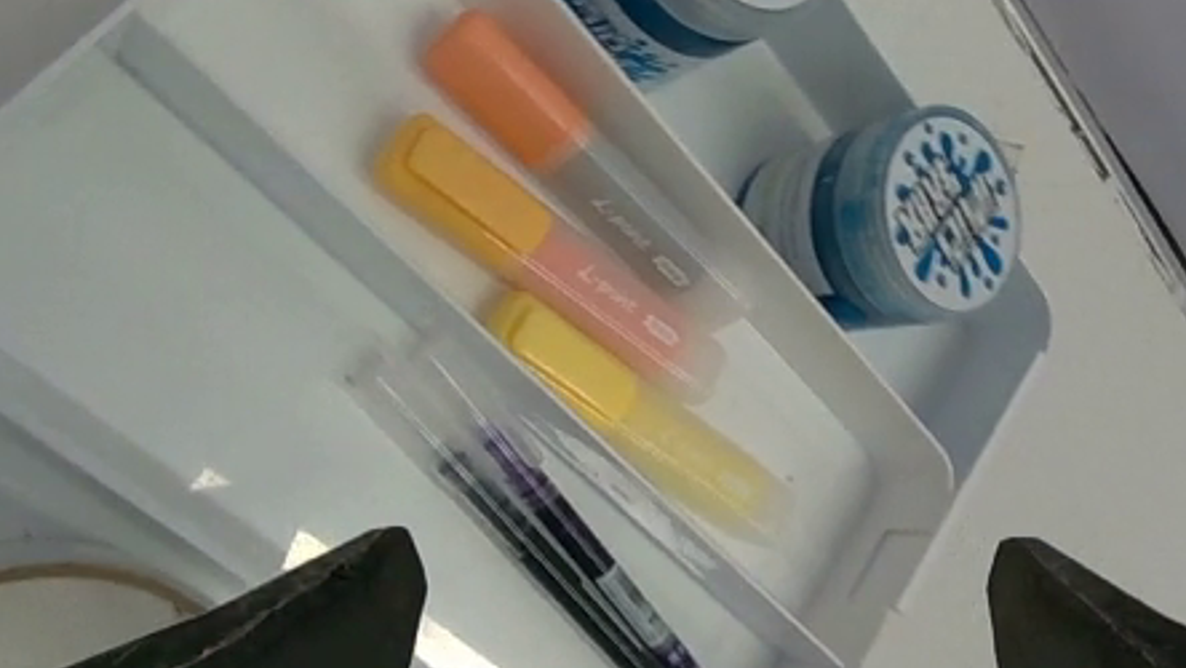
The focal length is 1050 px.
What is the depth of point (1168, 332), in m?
0.518
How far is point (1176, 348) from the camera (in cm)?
52.3
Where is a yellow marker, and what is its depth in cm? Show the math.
Location: (655, 431)
Edges: (614, 446), (654, 392)
Span in the image = sqrt((654 - 614)^2 + (446 - 392)^2) = 67 px
True span ≈ 2.0 cm
Distance = focal length * true span / span in the image = 1050 * 2.0 / 67 = 31.3 cm
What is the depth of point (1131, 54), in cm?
47.0
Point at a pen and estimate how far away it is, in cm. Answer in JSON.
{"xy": [530, 484], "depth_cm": 29.8}
